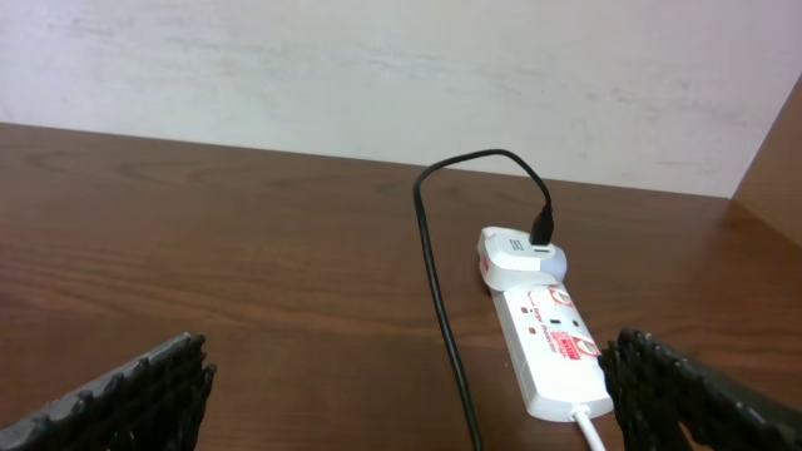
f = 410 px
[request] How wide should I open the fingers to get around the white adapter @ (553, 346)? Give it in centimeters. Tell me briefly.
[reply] 6.7 cm
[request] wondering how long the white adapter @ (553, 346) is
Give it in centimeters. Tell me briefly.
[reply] Approximately 15.8 cm.
